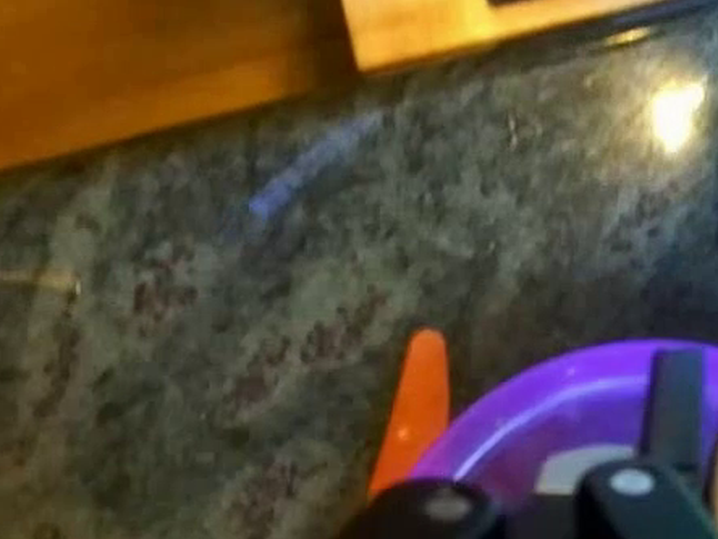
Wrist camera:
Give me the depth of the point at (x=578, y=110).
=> 396 millimetres.
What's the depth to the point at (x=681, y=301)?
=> 383 millimetres.
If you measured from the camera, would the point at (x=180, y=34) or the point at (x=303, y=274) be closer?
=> The point at (x=303, y=274).
